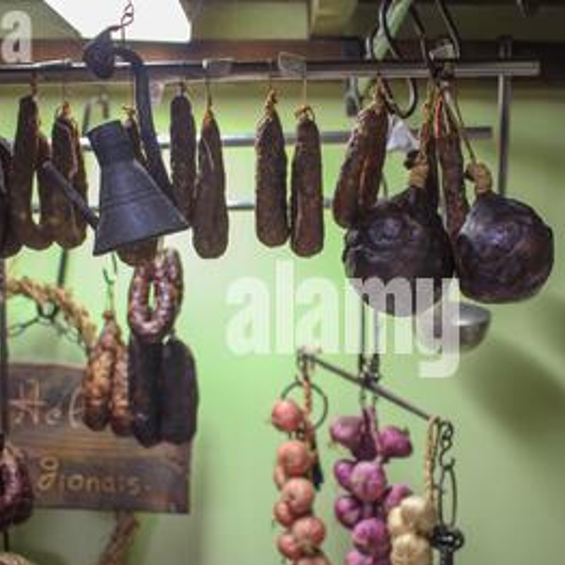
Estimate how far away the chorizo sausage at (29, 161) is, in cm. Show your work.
Edge pixels: (30, 91), (37, 251)
True size ≈ 23.7 cm
Size in pixels = √((37 - 30)² + (251 - 91)²) = 160 px
Focal length ≈ 850 px
Distance = focal length · true size / size in pixels = 850 · 23.7 / 160 = 125.9 cm
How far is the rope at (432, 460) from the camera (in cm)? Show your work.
Edge pixels: (433, 415), (431, 505)
True size ≈ 19.0 cm
Size in pixels = √((433 - 431)² + (505 - 415)²) = 90 px
Distance = focal length · true size / size in pixels = 850 · 19.0 / 90 = 179.4 cm
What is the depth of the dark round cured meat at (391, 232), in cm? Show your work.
Edge pixels: (421, 166), (390, 314)
True size ≈ 20.2 cm
Size in pixels = √((421 - 390)² + (314 - 166)²) = 151 px
Distance = focal length · true size / size in pixels = 850 · 20.2 / 151 = 113.7 cm
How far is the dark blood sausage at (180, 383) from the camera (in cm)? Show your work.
Edge pixels: (179, 338), (179, 444)
True size ≈ 23.1 cm
Size in pixels = 444 - 338 = 106 px
Distance = focal length · true size / size in pixels = 850 · 23.1 / 106 = 185.2 cm
